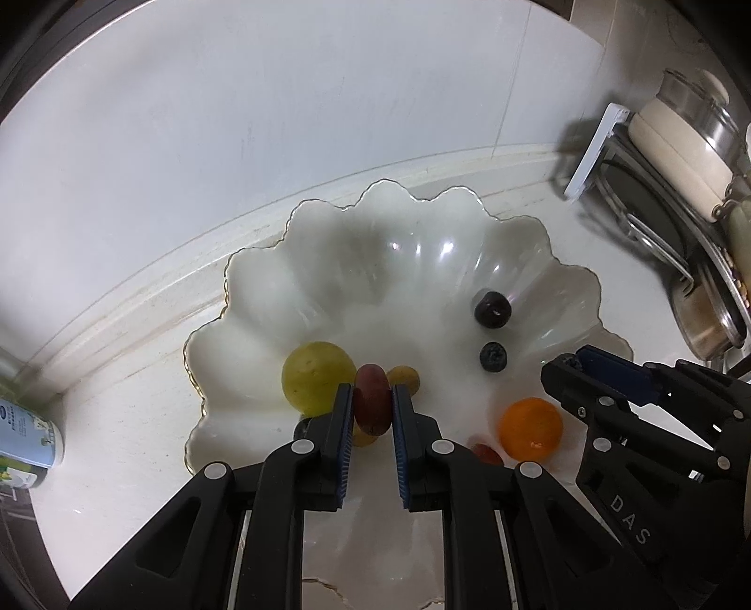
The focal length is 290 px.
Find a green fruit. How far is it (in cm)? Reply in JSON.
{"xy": [317, 367], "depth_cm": 15.8}
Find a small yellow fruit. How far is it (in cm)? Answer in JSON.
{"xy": [402, 373], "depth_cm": 18.0}
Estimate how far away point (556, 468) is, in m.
0.149
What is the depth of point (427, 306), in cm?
22.3
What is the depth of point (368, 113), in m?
0.174
